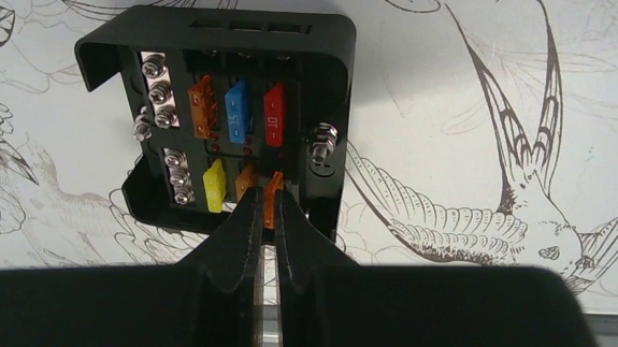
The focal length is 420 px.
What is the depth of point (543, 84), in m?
0.139
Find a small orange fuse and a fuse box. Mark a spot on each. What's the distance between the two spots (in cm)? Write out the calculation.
Small orange fuse: pixel (202, 101), depth ≈ 13.5 cm
Fuse box: pixel (238, 94), depth ≈ 13.1 cm
Offset across the image ≈ 1.2 cm
Depth offset = 13.5 - 13.1 = 0.4 cm
Distance = sqrt(offset across the image^2 + depth offset^2) = sqrt(1.2^2 + 0.4^2) = 1.3 cm
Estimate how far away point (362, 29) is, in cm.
14.3
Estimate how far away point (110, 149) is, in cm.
20.9
